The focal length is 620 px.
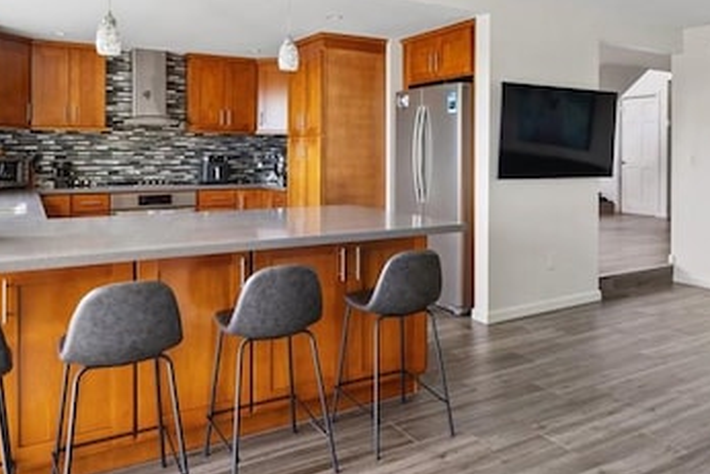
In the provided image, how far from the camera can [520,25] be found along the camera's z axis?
14.8ft

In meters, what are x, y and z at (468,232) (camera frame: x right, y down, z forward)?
(0.93, -0.05, 4.90)

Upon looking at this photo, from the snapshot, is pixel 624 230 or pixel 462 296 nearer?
pixel 462 296

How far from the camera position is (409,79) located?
17.7ft

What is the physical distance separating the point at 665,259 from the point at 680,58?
218 cm

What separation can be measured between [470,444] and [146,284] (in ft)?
5.14

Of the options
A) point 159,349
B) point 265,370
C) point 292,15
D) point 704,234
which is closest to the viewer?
point 159,349

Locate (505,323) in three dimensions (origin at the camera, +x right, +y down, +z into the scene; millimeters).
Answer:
(1154, 636, 4673)

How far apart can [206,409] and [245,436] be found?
0.88 feet

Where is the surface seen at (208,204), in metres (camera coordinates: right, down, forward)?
(-1.47, -0.36, 6.44)

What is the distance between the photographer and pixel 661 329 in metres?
4.41

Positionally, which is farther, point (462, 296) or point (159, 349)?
point (462, 296)

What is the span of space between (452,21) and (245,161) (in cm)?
339

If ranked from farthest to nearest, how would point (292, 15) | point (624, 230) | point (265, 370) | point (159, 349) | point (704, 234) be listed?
point (624, 230) > point (704, 234) > point (292, 15) > point (265, 370) > point (159, 349)

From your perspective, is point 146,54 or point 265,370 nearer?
point 265,370

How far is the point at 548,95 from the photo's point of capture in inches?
184

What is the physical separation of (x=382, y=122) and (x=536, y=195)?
1.63 meters

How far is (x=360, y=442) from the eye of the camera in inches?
114

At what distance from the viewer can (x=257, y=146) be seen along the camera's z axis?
7263 mm

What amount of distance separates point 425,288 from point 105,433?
1.42 m

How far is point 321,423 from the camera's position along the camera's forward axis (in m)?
3.09

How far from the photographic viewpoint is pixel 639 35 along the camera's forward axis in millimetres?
5148

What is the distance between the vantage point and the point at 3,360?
2088 mm
